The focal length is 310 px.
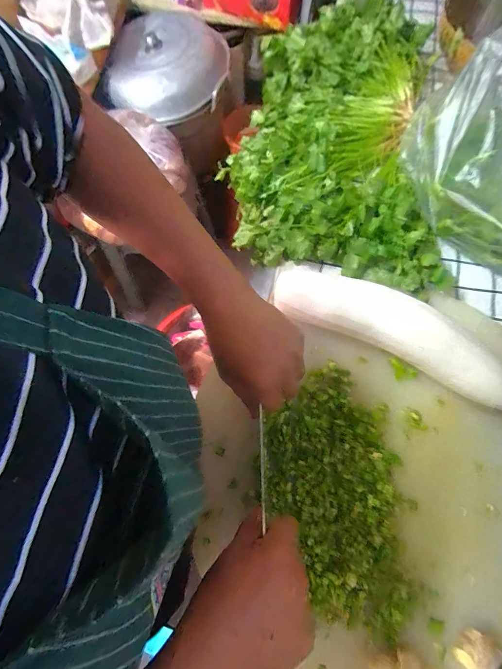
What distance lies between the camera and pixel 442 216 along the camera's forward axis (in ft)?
1.434

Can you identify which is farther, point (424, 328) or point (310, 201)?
point (310, 201)

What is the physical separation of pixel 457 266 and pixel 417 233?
0.105m

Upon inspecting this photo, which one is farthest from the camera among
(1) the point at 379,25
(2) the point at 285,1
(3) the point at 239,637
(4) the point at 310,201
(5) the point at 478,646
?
(2) the point at 285,1

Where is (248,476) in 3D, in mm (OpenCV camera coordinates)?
(-3, 162, 330)

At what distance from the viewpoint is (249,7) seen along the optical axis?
1065 mm

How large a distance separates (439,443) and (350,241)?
274 millimetres

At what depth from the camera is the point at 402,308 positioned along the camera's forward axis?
34.0 cm

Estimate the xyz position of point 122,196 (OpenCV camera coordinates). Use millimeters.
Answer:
(-104, -107, 266)

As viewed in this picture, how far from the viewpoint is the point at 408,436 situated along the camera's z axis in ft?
1.144

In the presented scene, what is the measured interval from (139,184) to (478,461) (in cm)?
44.2

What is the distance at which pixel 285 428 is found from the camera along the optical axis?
34.6cm

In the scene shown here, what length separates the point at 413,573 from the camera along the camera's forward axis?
0.293 m

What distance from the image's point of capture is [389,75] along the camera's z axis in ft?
1.753

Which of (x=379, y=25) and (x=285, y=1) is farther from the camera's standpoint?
(x=285, y=1)

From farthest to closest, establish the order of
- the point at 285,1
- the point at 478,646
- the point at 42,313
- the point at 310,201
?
the point at 285,1 → the point at 310,201 → the point at 478,646 → the point at 42,313

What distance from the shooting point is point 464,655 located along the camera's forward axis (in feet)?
0.839

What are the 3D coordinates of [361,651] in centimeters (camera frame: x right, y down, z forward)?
(10.5, 30.4, 26.5)

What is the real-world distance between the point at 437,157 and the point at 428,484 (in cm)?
39.7

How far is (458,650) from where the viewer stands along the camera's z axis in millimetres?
259

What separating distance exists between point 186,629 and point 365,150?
0.615 meters

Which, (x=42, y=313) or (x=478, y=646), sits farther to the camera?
(x=478, y=646)

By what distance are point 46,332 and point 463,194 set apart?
0.479 metres
